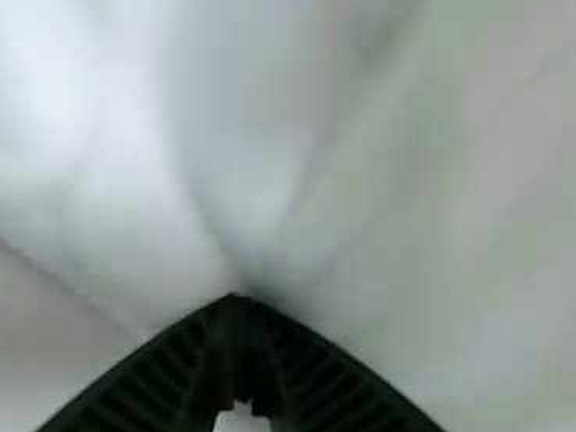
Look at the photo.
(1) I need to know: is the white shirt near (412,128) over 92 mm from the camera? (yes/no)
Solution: yes
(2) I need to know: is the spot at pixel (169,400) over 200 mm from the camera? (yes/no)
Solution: no
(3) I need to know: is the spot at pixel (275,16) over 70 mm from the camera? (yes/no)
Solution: yes
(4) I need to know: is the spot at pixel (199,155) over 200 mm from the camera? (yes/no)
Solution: no
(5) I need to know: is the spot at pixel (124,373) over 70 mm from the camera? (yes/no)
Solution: yes
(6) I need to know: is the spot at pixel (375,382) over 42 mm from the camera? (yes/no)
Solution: yes
